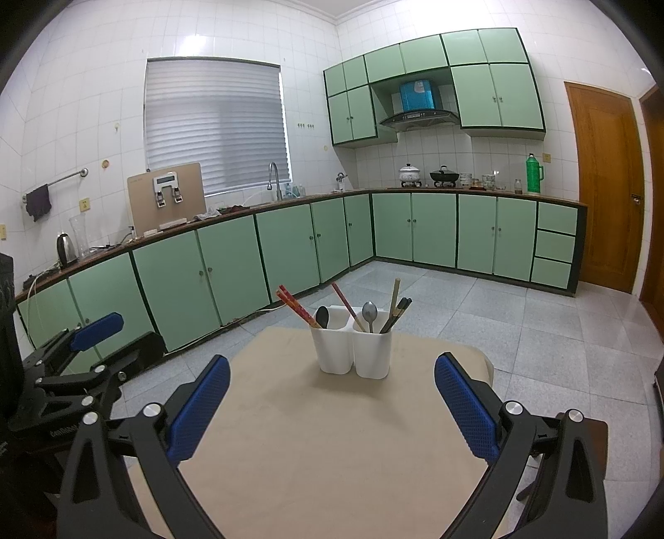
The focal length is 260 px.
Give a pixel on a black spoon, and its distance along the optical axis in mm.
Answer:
(323, 317), 487 mm

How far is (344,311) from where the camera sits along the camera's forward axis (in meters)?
0.490

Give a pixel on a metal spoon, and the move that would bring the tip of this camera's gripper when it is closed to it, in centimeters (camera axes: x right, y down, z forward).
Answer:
(369, 313), offset (6.9, 2.2, 34.1)

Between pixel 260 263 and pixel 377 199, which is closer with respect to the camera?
pixel 260 263

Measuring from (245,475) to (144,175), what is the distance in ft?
5.537

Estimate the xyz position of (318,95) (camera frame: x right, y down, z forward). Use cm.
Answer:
(-16.5, -216.9, 237.8)

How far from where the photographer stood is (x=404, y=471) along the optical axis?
0.894 ft

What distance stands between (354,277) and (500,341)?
57.23 inches

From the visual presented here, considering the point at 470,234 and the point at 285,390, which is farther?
the point at 470,234

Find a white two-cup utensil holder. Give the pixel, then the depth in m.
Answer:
(355, 350), 0.453 m

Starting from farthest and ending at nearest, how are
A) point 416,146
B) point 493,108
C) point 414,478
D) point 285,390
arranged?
point 416,146 > point 493,108 > point 285,390 > point 414,478

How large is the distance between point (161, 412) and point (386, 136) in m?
2.921

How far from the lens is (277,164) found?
224.3 cm

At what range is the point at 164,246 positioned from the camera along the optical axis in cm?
122.3

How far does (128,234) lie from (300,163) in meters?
1.795

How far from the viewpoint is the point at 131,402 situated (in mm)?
951

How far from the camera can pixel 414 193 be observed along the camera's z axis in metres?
2.186

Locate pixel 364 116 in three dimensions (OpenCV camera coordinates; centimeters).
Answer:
(34.3, -175.9, 228.2)

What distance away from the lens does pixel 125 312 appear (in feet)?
3.572

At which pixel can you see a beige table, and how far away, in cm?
[332,435], 35.1 cm

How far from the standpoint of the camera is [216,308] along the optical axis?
5.082ft
